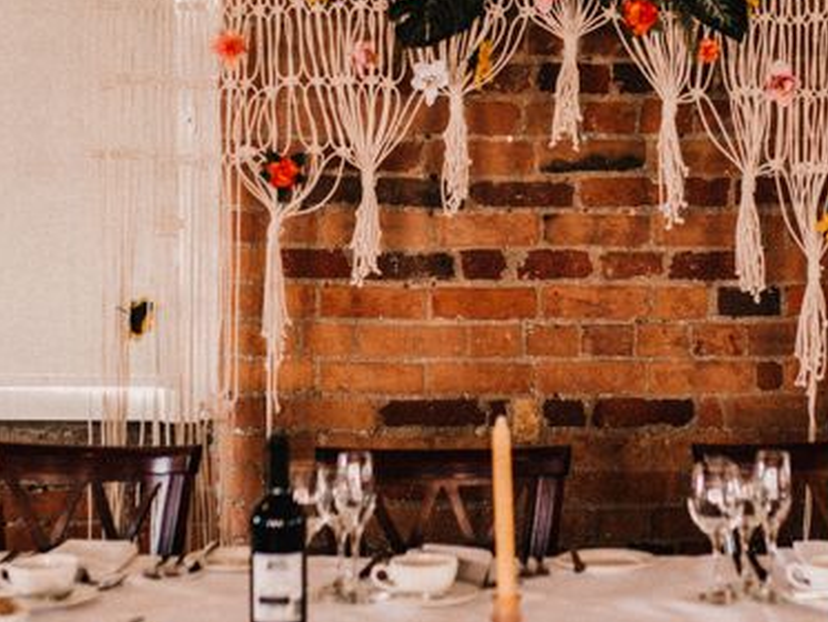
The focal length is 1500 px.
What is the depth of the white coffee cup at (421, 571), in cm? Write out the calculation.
Endpoints: (385, 571), (457, 577)
Actual span ≈ 11.0 cm
Apparent span = √((457 - 385)² + (577 - 571)²) = 72 px
Depth = focal length · actual span / apparent span = 1500 · 11.0 / 72 = 229.2 cm
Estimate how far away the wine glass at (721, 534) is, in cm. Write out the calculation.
Endpoints: (710, 456), (724, 603)
Actual span ≈ 21.8 cm
Apparent span = √((724 - 710)² + (603 - 456)²) = 148 px
Depth = focal length · actual span / apparent span = 1500 · 21.8 / 148 = 220.9 cm
